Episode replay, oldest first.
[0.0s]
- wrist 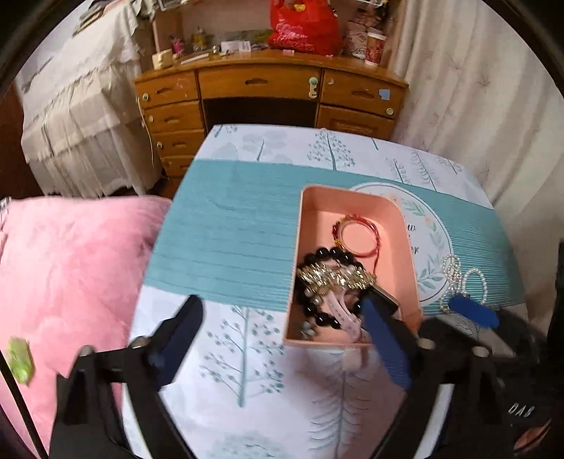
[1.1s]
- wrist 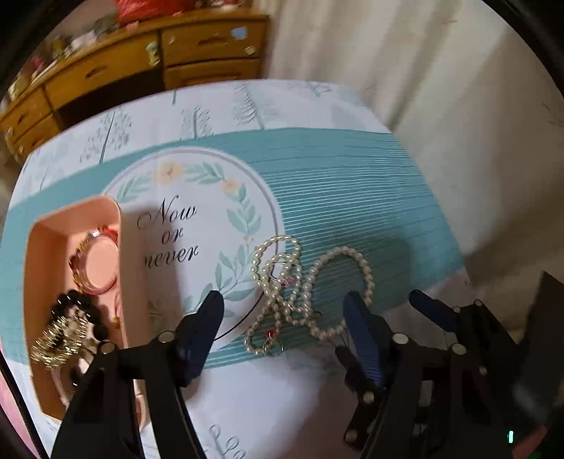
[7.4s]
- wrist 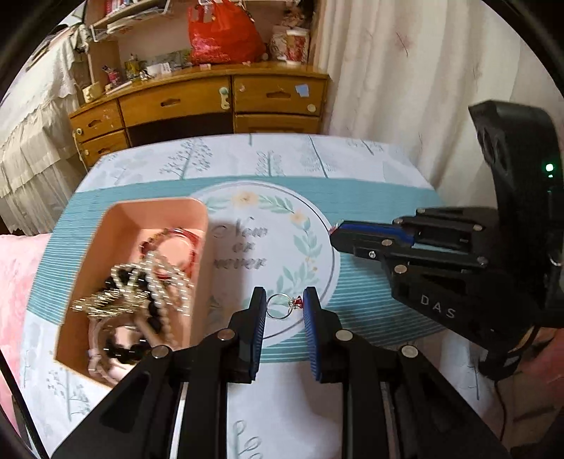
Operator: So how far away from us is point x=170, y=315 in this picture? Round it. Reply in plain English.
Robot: From the viewpoint of this photo, point x=170, y=315 is 0.16 metres away.
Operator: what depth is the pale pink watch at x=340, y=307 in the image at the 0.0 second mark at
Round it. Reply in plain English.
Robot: The depth of the pale pink watch at x=340, y=307 in the image at the 0.0 second mark is 0.18 metres.
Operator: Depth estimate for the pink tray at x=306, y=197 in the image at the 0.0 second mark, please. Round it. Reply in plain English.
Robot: The distance between the lens and the pink tray at x=306, y=197 in the image at the 0.0 second mark is 0.26 metres.
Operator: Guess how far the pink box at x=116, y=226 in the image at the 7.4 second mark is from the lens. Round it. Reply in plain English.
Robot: The camera is separated from the pink box at x=116, y=226 in the image at the 7.4 second mark by 0.19 metres.
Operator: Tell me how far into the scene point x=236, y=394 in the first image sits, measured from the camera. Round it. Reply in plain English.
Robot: The distance from the camera to point x=236, y=394 in the first image comes out to 0.17 metres.
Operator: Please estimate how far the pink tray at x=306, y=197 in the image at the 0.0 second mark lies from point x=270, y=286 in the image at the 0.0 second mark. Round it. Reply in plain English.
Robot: The actual distance between the pink tray at x=306, y=197 in the image at the 0.0 second mark and point x=270, y=286 in the image at the 0.0 second mark is close to 0.11 metres.
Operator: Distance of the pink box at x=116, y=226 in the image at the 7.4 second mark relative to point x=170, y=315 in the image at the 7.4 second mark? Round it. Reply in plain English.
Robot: Measured in 3D, the distance from point x=170, y=315 in the image at the 7.4 second mark to the pink box at x=116, y=226 in the image at the 7.4 second mark is 0.12 metres.
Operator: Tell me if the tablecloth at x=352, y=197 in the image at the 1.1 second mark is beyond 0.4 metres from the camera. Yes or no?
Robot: no
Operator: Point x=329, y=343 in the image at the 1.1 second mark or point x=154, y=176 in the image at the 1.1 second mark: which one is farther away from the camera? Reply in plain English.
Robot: Given point x=329, y=343 in the image at the 1.1 second mark and point x=154, y=176 in the image at the 1.1 second mark, the farther one from the lens is point x=154, y=176 in the image at the 1.1 second mark.
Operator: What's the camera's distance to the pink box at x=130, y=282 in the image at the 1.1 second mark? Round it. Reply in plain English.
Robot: The pink box at x=130, y=282 in the image at the 1.1 second mark is at a depth of 0.12 metres.
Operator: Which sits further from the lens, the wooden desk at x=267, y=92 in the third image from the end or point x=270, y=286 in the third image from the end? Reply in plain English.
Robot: Of point x=270, y=286 in the third image from the end and the wooden desk at x=267, y=92 in the third image from the end, the more remote from the camera is the wooden desk at x=267, y=92 in the third image from the end.
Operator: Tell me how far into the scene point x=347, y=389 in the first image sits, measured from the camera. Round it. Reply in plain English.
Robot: In camera coordinates, point x=347, y=389 in the first image has a depth of 0.17 metres.
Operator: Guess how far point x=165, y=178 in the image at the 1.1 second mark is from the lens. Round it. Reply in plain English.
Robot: Point x=165, y=178 in the image at the 1.1 second mark is at a depth of 0.19 metres.
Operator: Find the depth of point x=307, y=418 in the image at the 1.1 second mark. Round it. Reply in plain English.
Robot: Looking through the camera, point x=307, y=418 in the image at the 1.1 second mark is about 0.13 metres away.
